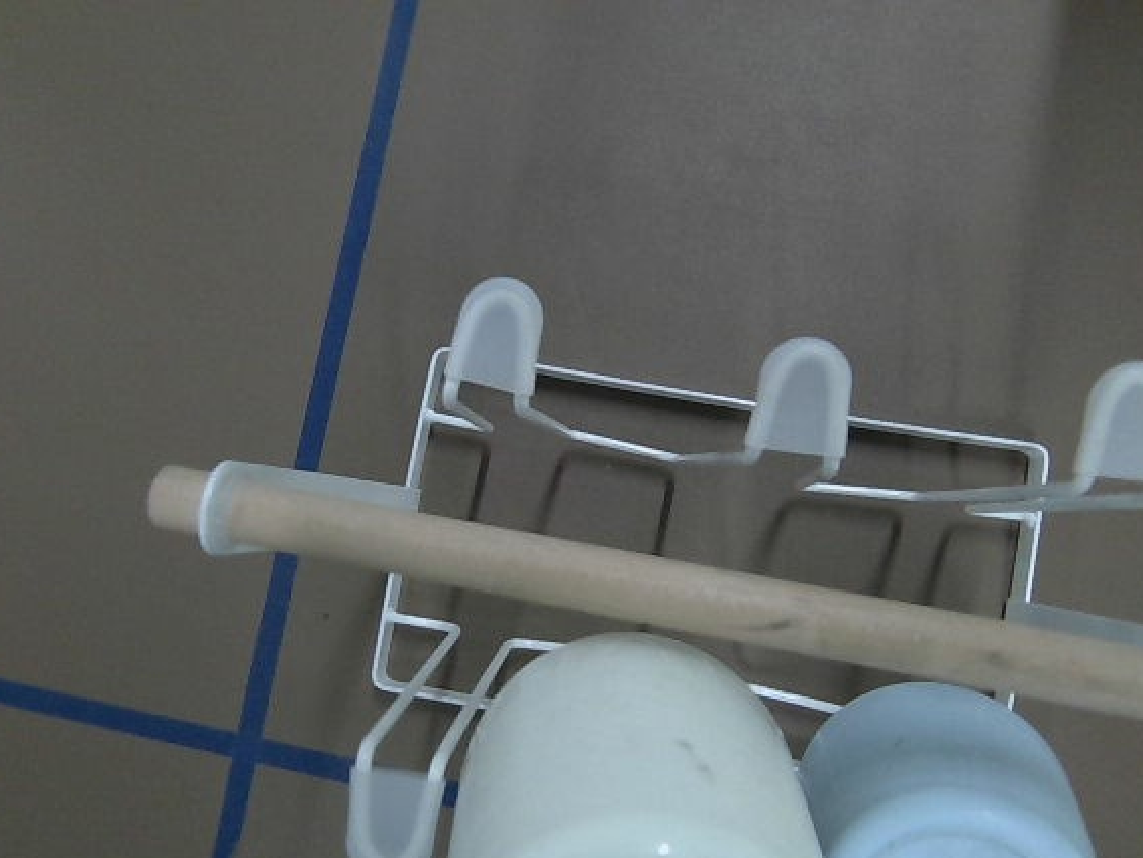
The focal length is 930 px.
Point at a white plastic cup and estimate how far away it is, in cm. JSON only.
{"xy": [633, 832], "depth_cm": 13.0}
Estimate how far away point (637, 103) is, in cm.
36.8
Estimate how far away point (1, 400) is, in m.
0.386
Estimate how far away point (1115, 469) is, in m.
0.193
